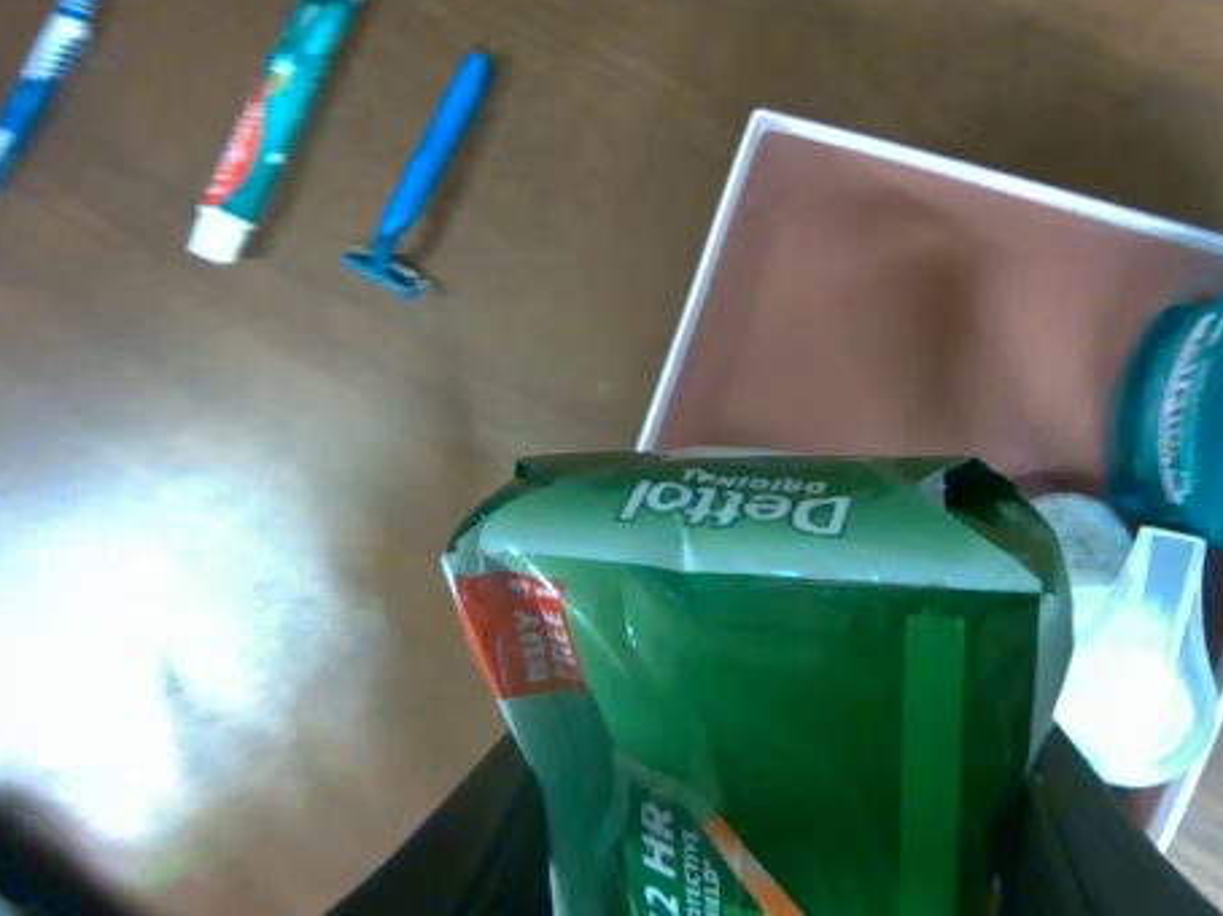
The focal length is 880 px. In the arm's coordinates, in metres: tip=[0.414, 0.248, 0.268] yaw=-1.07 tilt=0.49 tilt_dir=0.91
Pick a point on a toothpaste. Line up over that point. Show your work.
Toothpaste: pixel (276, 111)
Spot straight below the gripper: (717, 749)
Offset right in the picture ≈ -0.268 m
Offset up in the picture ≈ 0.187 m
Picture right, in the arm's axes = (cos(yaw), sin(yaw)) = (cos(-1.07), sin(-1.07)) = (0.480, -0.877)
Picture up, in the arm's axes = (-sin(yaw), cos(yaw)) = (0.877, 0.480)
Move = offset right × picture right + offset up × picture up = -0.268 × (0.480, -0.877) + 0.187 × (0.877, 0.480) = (0.035, 0.325) m
New position = tip + move = (0.414, 0.248) + (0.035, 0.325) = (0.449, 0.573) m
Distance to move = √(0.035² + 0.325²) = 0.327 m
Lined up to begin with (within 0.02 m)? 0.327 ≥ 0.02, so no
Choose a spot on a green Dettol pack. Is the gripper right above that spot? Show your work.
Green Dettol pack: pixel (766, 623)
Spot straight below the gripper: (717, 749)
Offset right in the picture ≈ 0.009 m
Offset up in the picture ≈ 0.019 m
Picture right, in the arm's axes = (cos(yaw), sin(yaw)) = (cos(-1.07), sin(-1.07)) = (0.480, -0.877)
Picture up, in the arm's axes = (-sin(yaw), cos(yaw)) = (0.877, 0.480)
Move = offset right × picture right + offset up × picture up = 0.009 × (0.480, -0.877) + 0.019 × (0.877, 0.480) = (0.021, 0.001) m
New position = tip + move = (0.414, 0.248) + (0.021, 0.001) = (0.435, 0.249) m
Distance to move = √(0.021² + 0.001²) = 0.021 m
Lined up (within 0.02 m)? 0.021 ≥ 0.02, so no
